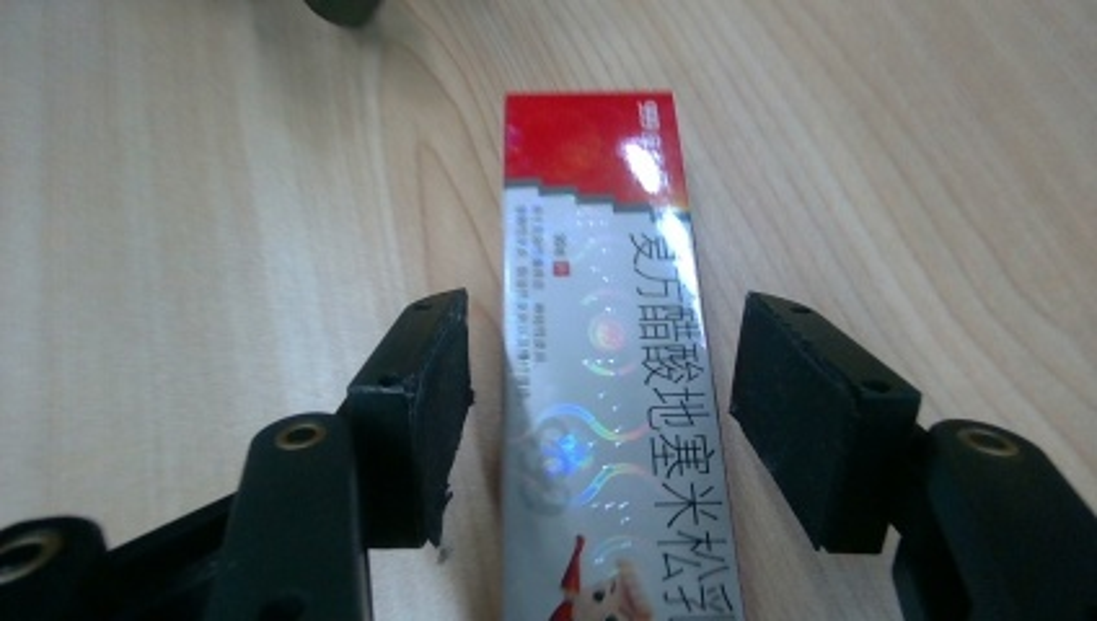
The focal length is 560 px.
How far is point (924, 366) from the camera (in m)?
0.13
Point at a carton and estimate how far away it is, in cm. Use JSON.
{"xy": [609, 376], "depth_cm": 10.5}
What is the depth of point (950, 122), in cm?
15.6
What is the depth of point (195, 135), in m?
0.15
